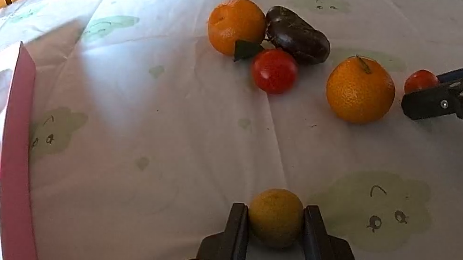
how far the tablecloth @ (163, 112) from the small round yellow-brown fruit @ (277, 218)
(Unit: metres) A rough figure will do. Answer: 0.10 m
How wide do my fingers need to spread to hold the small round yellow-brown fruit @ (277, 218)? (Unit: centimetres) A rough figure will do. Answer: My estimate is 2 cm.
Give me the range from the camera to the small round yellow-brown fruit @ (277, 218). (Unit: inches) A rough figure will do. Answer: Depth: 4 in.
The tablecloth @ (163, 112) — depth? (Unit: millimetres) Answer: Approximately 159 mm.
